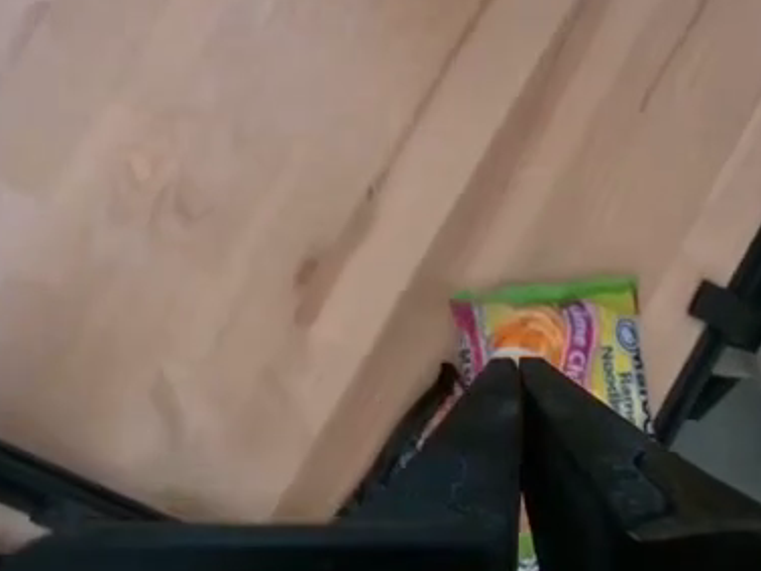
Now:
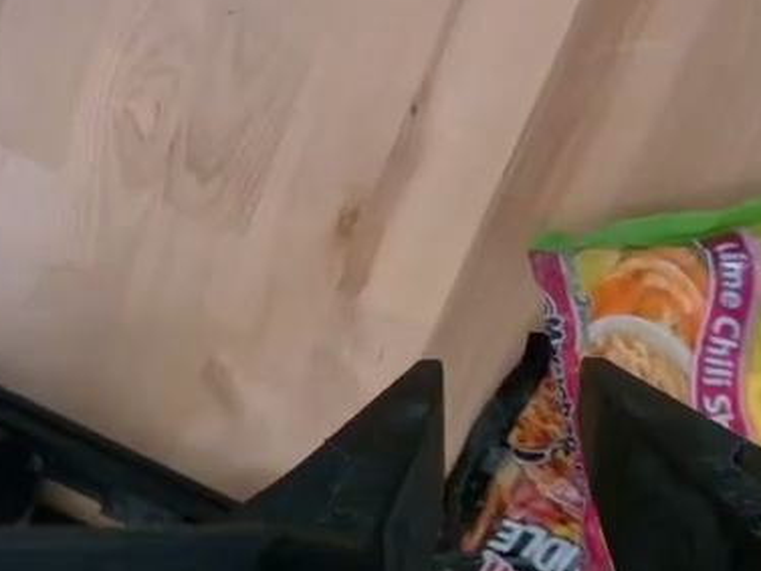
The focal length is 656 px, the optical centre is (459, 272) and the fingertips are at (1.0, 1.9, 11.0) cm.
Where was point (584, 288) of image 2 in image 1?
[489, 328]
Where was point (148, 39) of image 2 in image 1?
[158, 107]
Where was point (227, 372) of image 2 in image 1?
[173, 389]
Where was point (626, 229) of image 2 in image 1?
[510, 293]
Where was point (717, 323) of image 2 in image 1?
[572, 355]
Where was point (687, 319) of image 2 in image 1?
[554, 352]
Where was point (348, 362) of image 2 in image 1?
[290, 383]
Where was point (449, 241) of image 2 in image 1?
[384, 291]
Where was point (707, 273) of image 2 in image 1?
[565, 323]
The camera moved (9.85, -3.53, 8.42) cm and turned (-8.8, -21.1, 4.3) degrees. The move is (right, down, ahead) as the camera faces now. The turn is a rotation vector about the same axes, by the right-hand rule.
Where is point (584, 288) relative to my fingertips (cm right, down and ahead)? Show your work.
Same point in image 1: (489, 328)
Lens distortion: small
Corrected for the turn = (489, 328) rotated by (8.8, 21.1, -4.3) degrees = (748, 214)
Disparity in x = 748 - 584 = 164 px
Pixels from centre = 748 - 459 = 289 px
Depth = (focal length * move right - pixels from centre * move ahead) / disparity = (656 * 9.85 - 289 * 8.42) / 164 = (6461.6 - 2433.38) / 164 = 4028.22 / 164 = 24.6 cm
Right of the camera = (x - centre x) * depth / focal length = (584 - 459) * 24.6 / 656 = 4.7 cm
Down from the camera = (y - centre y) * depth / focal length = (288 - 272) * 24.6 / 656 = 0.6 cm
Offset = (right, down, depth) - fingertips = (4.7, 0.6, 24.6) - (1.0, 1.9, 11.0) = (3.7, -1.3, 13.6) cm
Would the fingertips close on that exact spot? no
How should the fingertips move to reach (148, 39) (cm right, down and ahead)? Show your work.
Same point in image 1: (158, 107)
Lens distortion: small
Corrected for the turn = (158, 107) rotated by (8.8, 21.1, -4.3) degrees = (397, 29)
Disparity in x = 397 - 148 = 249 px
Pixels from centre = 397 - 459 = -62 px
Depth = (focal length * move right - pixels from centre * move ahead) / disparity = (656 * 9.85 - (-62) * 8.42) / 249 = (6461.6 - (-522.04)) / 249 = 6983.64 / 249 = 28.0 cm
Right of the camera ≈ -13.4 cm
Down from the camera ≈ -10.1 cm
Offset = (right, down, depth) - fingertips = (-13.4, -10.1, 28.0) - (1.0, 1.9, 11.0) = (-14.4, -12.0, 17.0) cm
Would the fingertips close on that exact spot? no
